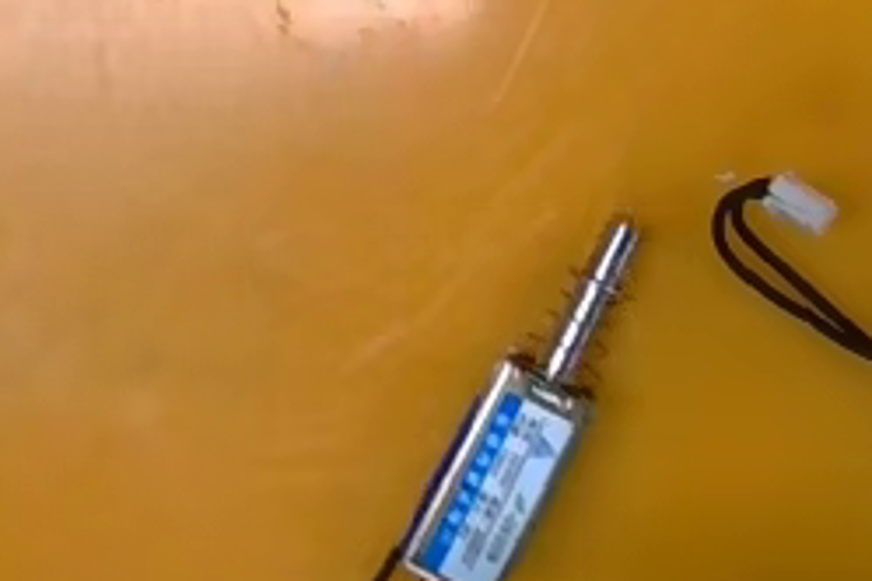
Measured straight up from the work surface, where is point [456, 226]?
0.0 in

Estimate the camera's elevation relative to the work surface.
7.5 in

